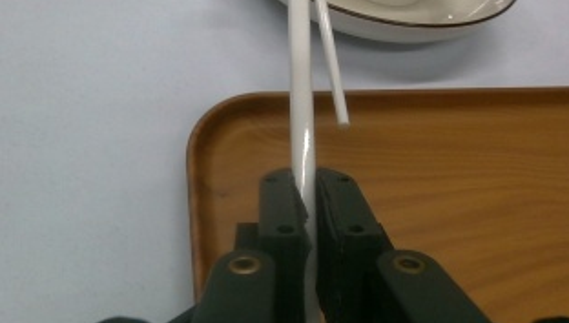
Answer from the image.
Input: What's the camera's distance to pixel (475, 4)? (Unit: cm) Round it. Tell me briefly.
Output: The depth of pixel (475, 4) is 24 cm.
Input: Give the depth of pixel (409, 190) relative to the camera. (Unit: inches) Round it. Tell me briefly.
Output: Seen from the camera, pixel (409, 190) lies at a depth of 7 in.
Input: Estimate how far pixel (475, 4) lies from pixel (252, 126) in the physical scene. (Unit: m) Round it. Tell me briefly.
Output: The distance from pixel (252, 126) to pixel (475, 4) is 0.16 m.
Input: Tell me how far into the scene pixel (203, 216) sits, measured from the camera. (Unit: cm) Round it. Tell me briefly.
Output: Relative to the camera, pixel (203, 216) sits at a depth of 15 cm.
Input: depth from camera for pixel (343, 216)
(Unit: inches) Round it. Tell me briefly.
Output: From the viewpoint of this photo, pixel (343, 216) is 3 in away.
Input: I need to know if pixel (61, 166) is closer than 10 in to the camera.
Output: Yes.
